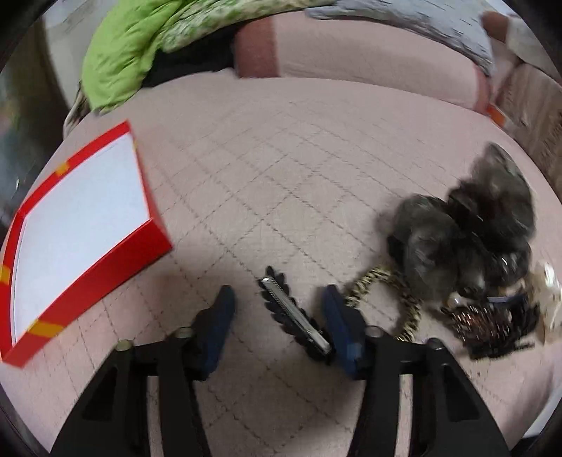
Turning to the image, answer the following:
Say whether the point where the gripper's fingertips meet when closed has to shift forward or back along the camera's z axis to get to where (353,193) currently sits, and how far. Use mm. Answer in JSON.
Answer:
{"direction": "forward", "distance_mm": 41}

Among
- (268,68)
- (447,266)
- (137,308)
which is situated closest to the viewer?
(447,266)

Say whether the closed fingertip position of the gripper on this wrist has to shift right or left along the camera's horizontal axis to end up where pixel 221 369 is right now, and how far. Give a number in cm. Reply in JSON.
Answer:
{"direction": "left", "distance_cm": 3.2}

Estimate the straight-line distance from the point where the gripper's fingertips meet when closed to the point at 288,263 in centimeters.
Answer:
1.9

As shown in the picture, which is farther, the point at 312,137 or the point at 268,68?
the point at 268,68

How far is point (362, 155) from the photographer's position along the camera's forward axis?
0.666ft

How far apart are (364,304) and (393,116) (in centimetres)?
30.4

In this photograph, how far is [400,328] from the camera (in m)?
0.11

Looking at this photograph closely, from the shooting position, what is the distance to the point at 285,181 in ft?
0.59

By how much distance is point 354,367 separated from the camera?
0.06 m

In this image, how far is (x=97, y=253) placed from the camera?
13.3cm

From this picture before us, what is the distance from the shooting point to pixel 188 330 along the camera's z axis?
77 mm

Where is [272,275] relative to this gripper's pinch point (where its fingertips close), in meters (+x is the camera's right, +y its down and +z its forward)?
(-0.004, -0.010, 0.000)

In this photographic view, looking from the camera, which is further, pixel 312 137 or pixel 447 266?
pixel 312 137

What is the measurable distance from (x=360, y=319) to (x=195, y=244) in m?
0.12

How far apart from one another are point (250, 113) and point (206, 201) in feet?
0.56

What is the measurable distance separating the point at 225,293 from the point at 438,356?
0.10 meters

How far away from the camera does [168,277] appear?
13.2 cm

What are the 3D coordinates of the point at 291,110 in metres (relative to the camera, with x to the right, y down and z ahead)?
(0.016, -0.174, 0.265)

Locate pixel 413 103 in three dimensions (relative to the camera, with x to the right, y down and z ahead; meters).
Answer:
(0.280, -0.275, 0.325)

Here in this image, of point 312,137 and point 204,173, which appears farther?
point 312,137

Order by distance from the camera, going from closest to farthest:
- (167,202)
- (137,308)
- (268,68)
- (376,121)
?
1. (137,308)
2. (167,202)
3. (376,121)
4. (268,68)

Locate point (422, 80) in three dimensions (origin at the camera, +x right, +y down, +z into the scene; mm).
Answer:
(383, -413, 367)

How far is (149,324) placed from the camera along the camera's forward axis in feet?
0.37

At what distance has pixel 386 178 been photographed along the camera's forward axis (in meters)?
0.18

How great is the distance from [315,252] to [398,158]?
158 mm

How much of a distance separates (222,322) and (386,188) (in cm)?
17.2
